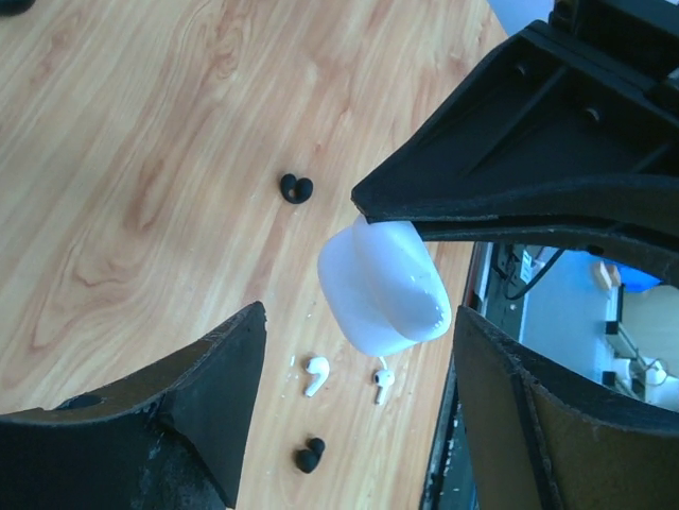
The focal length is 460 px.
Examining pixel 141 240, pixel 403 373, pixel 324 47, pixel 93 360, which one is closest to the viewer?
pixel 93 360

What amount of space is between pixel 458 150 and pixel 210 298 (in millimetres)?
213

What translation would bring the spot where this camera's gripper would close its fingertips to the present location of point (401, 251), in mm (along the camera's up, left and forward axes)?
(20, -15, 6)

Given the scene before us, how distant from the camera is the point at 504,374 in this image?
0.093 metres

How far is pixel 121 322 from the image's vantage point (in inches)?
10.73

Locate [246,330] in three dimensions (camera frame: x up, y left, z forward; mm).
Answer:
(-20, 24, 123)

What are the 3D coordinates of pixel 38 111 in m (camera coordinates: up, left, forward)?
(0.077, 0.161, 0.252)

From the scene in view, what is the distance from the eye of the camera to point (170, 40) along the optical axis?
0.308 metres

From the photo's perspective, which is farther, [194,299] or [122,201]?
[194,299]

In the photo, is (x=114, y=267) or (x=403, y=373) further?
(x=403, y=373)

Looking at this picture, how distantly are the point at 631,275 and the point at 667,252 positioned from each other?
0.972m

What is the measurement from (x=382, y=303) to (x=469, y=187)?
49 millimetres

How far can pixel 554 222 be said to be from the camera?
0.491ft

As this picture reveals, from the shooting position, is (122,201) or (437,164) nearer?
(437,164)

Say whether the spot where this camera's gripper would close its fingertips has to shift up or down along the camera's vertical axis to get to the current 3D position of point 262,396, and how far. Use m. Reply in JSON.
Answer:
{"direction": "down", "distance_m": 0.084}

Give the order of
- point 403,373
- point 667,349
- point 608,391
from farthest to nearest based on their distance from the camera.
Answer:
point 667,349 → point 403,373 → point 608,391

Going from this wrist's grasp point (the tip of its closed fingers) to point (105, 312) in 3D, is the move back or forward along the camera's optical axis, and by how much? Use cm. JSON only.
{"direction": "forward", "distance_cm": 11.8}

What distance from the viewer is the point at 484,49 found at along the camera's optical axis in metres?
0.635

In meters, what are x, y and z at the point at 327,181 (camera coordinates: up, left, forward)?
(0.064, 0.010, 0.399)

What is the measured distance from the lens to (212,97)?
32.8 centimetres

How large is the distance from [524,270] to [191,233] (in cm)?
50.1

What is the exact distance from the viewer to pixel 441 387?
1.624 feet

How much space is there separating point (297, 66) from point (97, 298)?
0.790ft

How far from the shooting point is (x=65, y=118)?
0.261 metres

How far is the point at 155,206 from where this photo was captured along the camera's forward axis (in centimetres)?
29.3

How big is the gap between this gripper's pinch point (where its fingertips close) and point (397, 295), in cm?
1.5

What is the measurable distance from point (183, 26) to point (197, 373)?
29.7 centimetres
